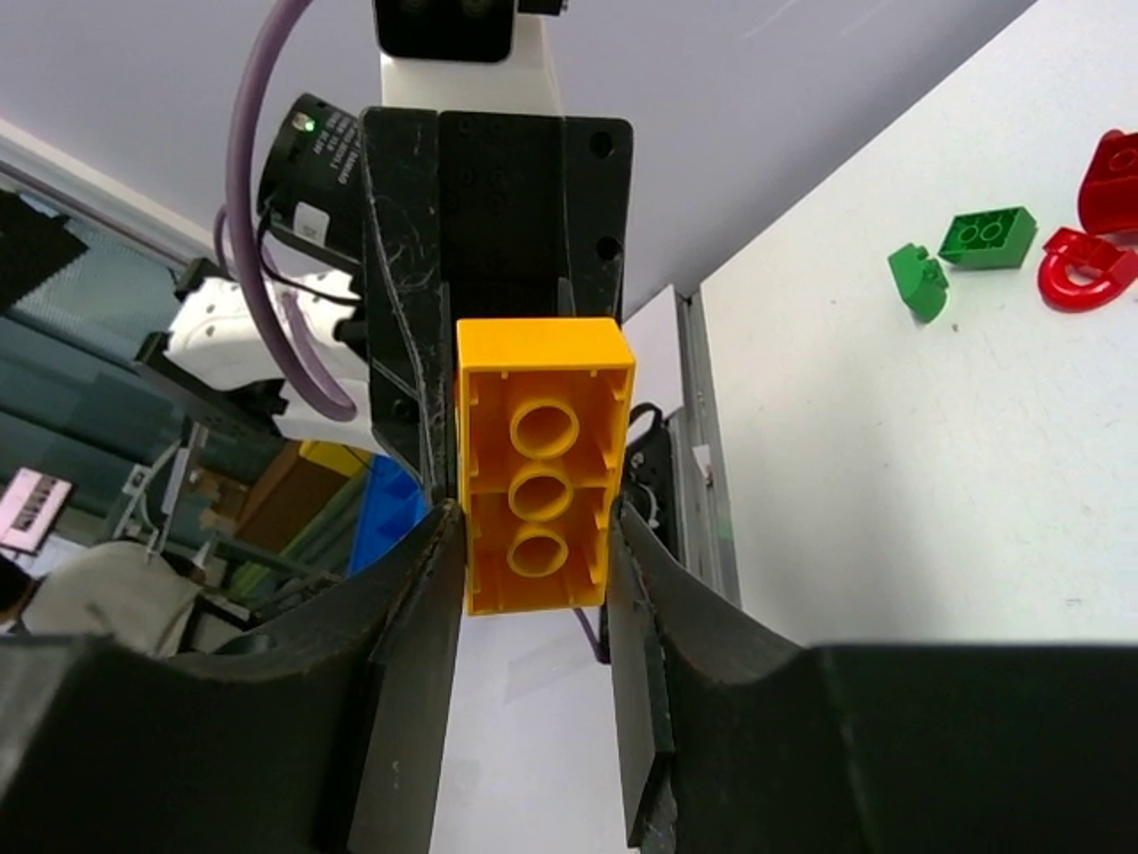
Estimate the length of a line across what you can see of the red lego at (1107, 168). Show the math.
Physical size ~ 5.6 cm
Edge pixels: (1107, 134), (1107, 232)
Apparent size = 232 - 134 = 98 px
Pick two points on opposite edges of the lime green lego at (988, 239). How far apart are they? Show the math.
Physical size ~ 3.9 cm
Edge pixels: (988, 210), (988, 267)
Apparent size = 267 - 210 = 57 px
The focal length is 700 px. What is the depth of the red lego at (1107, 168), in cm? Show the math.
Distance from the camera = focal length * physical size / apparent size = 700 * 5.6 / 98 = 40.0 cm
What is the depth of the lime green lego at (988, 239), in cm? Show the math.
Distance from the camera = focal length * physical size / apparent size = 700 * 3.9 / 57 = 47.9 cm
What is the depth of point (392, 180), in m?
0.196
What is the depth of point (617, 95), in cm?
64.8
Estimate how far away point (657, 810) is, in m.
0.075
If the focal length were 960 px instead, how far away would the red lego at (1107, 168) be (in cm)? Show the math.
Distance from the camera = focal length * physical size / apparent size = 960 * 5.6 / 98 = 54.9 cm
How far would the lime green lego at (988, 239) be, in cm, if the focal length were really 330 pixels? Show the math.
Distance from the camera = focal length * physical size / apparent size = 330 * 3.9 / 57 = 22.6 cm
